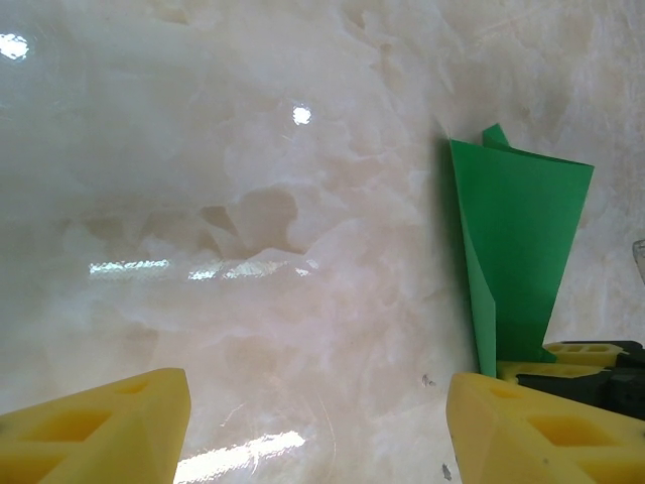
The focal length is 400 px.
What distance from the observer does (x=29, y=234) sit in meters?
0.114

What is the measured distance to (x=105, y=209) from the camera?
4.91 inches

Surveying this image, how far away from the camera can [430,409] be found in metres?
0.213

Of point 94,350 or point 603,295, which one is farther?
point 603,295

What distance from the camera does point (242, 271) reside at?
0.498ft

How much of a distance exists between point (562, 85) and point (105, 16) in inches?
12.54

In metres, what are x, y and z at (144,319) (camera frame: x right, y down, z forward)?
(-0.057, 0.025, 0.132)

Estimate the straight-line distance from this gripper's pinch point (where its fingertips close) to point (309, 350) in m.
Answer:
0.076

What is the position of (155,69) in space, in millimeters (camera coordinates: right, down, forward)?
(-54, -60, 133)

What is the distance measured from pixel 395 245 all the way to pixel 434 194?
0.041m

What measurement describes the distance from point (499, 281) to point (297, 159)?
138 millimetres

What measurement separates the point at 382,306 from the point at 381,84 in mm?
108

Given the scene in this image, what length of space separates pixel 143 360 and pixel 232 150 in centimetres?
8.0

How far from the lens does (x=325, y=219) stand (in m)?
0.173

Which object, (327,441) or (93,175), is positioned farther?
(327,441)

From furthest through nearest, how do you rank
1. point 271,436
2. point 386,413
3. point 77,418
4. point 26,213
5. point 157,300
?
1. point 386,413
2. point 271,436
3. point 157,300
4. point 26,213
5. point 77,418

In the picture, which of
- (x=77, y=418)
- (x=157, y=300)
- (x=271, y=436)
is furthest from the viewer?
(x=271, y=436)

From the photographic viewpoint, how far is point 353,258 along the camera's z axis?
0.182 m

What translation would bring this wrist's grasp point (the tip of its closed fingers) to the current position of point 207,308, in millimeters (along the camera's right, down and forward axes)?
(-40, -12, 50)

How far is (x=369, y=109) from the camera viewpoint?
0.188 metres

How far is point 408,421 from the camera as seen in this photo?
0.666ft

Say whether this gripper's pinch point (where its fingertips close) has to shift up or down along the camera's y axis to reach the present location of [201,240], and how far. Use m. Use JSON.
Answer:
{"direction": "up", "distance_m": 0.036}

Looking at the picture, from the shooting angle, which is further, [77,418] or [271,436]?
[271,436]

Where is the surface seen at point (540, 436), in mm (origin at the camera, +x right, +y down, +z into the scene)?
(36, 31, 64)

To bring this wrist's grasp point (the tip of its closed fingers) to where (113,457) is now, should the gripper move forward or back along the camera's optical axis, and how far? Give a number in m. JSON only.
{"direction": "back", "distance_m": 0.031}

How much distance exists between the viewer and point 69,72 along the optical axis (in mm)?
119

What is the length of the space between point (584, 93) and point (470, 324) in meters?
0.236
